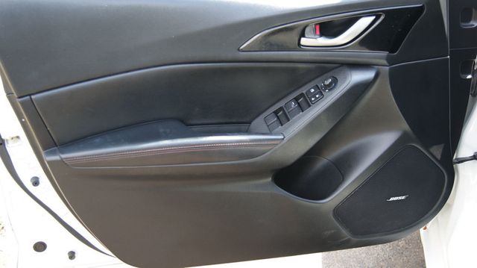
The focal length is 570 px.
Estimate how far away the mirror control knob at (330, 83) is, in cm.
106.3
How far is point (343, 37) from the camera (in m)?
1.083
